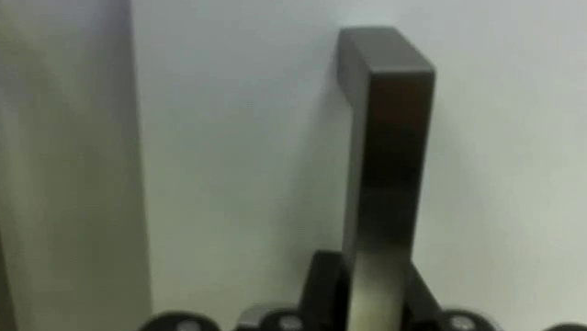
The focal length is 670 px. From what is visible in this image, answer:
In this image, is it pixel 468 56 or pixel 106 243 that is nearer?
pixel 468 56

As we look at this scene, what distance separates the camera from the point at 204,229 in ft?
0.578

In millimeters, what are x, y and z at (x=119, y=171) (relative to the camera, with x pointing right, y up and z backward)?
(-55, -2, -210)

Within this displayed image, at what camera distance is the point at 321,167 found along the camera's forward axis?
172 mm

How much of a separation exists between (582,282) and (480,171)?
0.150ft

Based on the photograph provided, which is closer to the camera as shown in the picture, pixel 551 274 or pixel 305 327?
pixel 305 327

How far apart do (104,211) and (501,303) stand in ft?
0.407

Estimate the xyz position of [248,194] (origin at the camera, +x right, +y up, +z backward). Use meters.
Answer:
(-0.012, -0.008, -0.173)

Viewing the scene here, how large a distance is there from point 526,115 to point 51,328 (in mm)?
172

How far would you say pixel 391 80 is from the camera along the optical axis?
0.127m

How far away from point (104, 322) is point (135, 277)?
2.4cm

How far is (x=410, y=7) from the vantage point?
15.9 centimetres

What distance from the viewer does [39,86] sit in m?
0.197

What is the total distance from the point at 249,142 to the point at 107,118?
2.28 inches

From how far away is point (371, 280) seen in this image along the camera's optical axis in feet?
0.454

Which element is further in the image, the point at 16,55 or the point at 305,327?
the point at 16,55

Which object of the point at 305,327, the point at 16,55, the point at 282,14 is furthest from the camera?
the point at 16,55

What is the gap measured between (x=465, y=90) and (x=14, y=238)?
14.9cm

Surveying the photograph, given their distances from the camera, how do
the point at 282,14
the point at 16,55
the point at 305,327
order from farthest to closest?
the point at 16,55 → the point at 282,14 → the point at 305,327

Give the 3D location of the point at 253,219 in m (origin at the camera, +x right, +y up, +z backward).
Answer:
(-0.011, -0.014, -0.176)

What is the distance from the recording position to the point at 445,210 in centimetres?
17.9

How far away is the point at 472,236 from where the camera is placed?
182mm

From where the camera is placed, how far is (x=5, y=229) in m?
0.216
